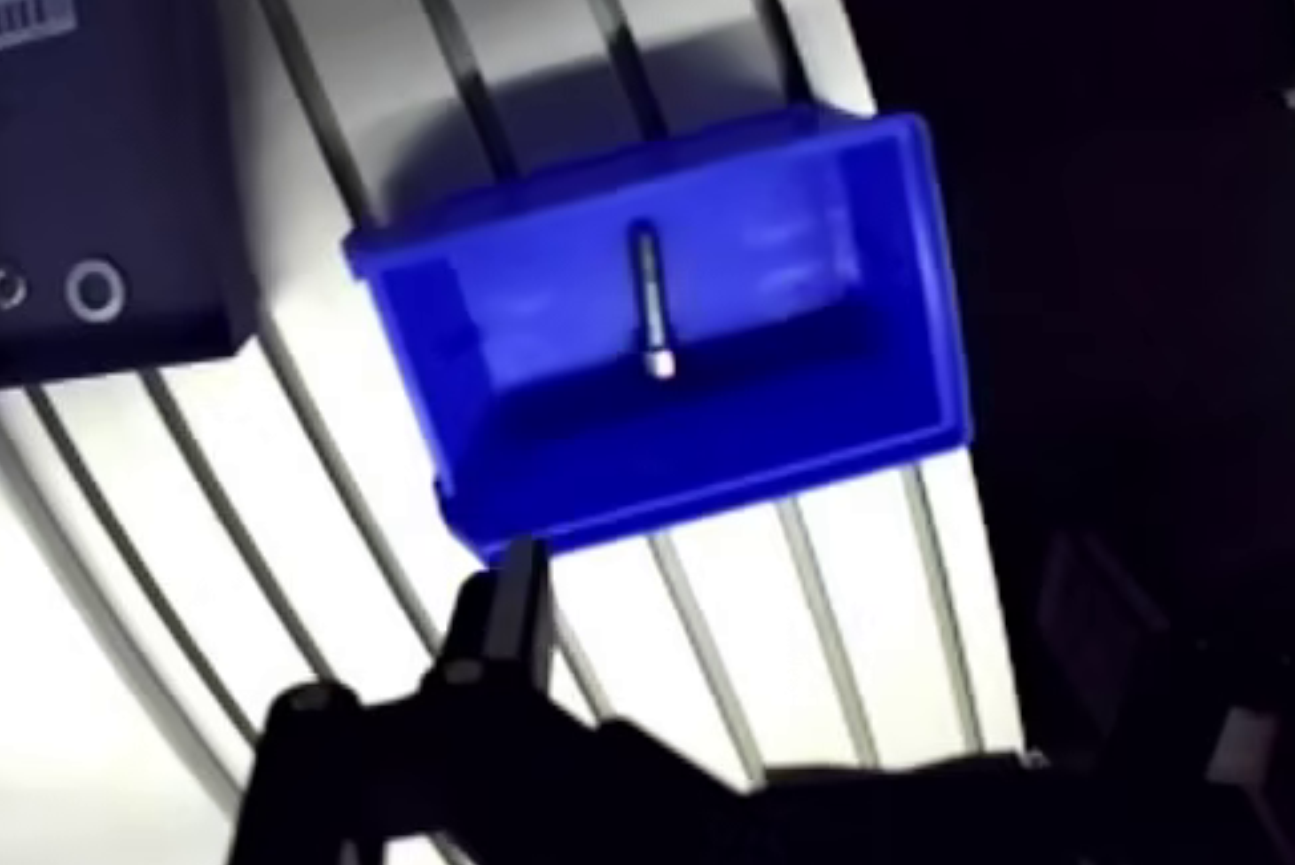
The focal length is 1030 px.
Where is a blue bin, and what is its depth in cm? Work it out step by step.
Location: (588, 451)
Endpoints: (413, 398), (948, 258)
Apparent size = √((948 − 413)² + (398 − 258)²) = 553 px
Real size ≈ 17.0 cm
Depth = focal length × real size / apparent size = 1030 × 17.0 / 553 = 31.7 cm
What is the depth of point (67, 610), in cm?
37.3
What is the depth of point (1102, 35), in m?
1.196
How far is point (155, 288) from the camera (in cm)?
32.7
